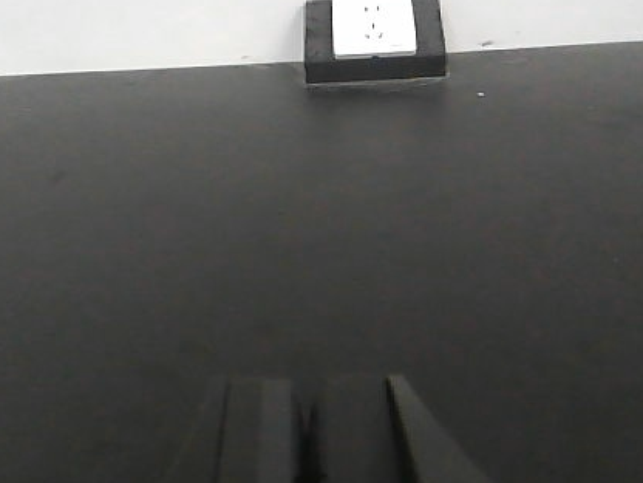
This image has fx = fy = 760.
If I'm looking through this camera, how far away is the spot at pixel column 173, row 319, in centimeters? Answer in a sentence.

From the viewpoint of this photo, the spot at pixel column 173, row 319 is 44.1 cm away.

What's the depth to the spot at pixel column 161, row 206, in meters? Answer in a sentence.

The estimated depth of the spot at pixel column 161, row 206 from the camera is 0.570 m.

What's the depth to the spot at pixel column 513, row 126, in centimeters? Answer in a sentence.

The spot at pixel column 513, row 126 has a depth from the camera of 67.0 cm.

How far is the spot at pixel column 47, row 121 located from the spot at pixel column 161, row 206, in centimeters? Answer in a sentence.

The Euclidean distance from the spot at pixel column 47, row 121 to the spot at pixel column 161, row 206 measures 25.1 cm.

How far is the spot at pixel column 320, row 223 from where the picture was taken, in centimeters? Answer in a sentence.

The range from the camera to the spot at pixel column 320, row 223 is 53.2 cm.

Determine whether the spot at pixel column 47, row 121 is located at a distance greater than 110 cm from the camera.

no

